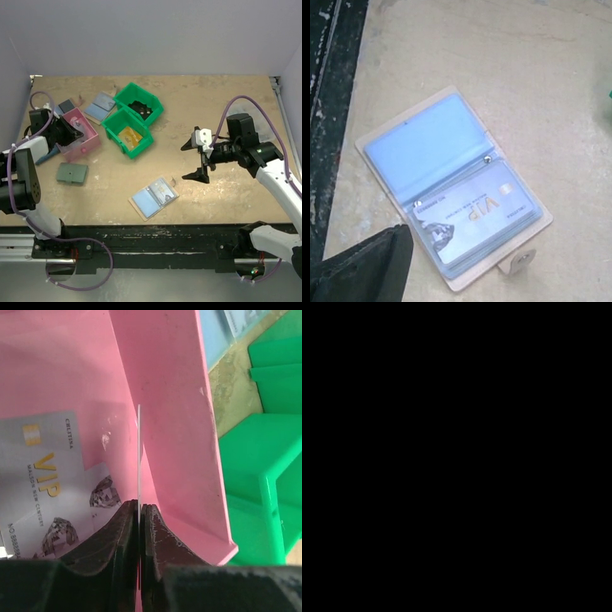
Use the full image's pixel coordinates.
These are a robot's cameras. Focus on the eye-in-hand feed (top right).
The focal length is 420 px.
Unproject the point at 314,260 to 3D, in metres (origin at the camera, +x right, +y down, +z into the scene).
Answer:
(-0.113, 0.086, 0.351)

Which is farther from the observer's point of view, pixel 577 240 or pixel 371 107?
pixel 371 107

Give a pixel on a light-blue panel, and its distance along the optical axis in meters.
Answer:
[425,143], 0.375 meters

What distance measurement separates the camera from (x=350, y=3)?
0.445 metres

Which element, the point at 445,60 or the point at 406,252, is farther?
the point at 445,60

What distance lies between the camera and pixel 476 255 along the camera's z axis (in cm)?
33.9

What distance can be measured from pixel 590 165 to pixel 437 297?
0.178m

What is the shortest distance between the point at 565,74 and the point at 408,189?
7.61 inches

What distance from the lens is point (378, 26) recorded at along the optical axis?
434mm

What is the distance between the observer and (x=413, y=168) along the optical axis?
36.7 cm

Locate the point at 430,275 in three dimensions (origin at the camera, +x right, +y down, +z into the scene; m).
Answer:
(-0.023, 0.100, 0.344)

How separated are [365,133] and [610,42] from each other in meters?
0.270

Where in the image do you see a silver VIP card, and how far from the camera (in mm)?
(477, 213), 347 mm

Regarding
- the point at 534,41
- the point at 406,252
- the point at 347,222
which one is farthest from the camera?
the point at 534,41

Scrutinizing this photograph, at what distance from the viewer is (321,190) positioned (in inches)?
14.67

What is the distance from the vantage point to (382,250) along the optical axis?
0.406 feet

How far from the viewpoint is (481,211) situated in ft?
1.140

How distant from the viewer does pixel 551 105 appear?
402mm

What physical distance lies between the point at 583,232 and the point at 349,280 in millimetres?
287
